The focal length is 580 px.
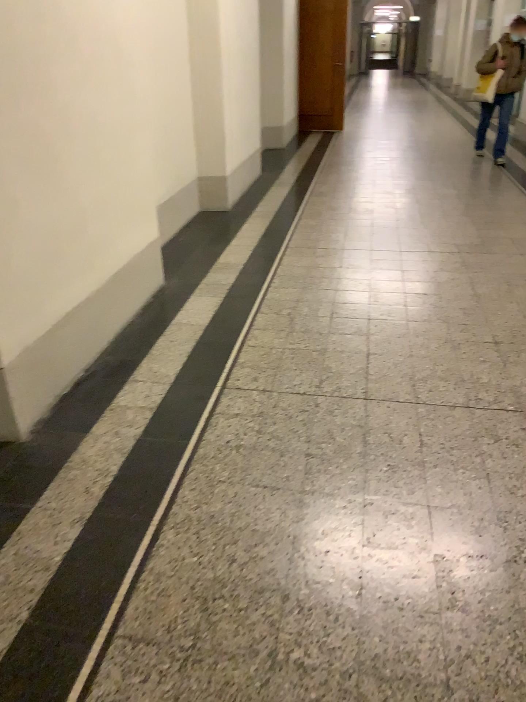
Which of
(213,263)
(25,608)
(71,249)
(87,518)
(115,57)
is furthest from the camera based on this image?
(213,263)

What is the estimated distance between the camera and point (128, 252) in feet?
10.4

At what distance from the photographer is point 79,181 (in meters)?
2.51

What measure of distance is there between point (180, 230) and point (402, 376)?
110 inches

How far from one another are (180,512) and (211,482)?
0.54 feet

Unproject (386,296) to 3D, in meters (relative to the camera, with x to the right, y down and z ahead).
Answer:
(0.73, -0.28, 3.42)

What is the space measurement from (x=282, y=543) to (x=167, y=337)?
1.48 meters

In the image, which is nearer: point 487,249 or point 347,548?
point 347,548

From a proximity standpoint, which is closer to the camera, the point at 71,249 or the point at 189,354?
the point at 71,249

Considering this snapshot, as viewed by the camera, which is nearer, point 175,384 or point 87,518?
point 87,518

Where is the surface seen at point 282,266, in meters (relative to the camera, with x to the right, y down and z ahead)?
(0.14, -0.52, 3.90)

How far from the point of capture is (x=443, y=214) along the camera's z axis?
497cm

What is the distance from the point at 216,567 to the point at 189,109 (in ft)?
13.4

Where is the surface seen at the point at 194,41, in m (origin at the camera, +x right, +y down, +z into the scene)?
(-0.53, -2.38, 4.59)

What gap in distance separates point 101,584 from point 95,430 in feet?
2.53

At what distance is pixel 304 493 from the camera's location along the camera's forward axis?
6.25 ft

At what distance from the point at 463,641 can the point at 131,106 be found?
279 centimetres

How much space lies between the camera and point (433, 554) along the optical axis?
5.50ft

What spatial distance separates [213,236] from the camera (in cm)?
461

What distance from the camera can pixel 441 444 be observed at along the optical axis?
2.14m

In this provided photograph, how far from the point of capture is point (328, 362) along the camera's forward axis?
107 inches

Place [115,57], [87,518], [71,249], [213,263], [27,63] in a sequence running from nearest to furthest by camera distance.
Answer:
[87,518], [27,63], [71,249], [115,57], [213,263]

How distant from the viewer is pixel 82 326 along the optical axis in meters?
2.65
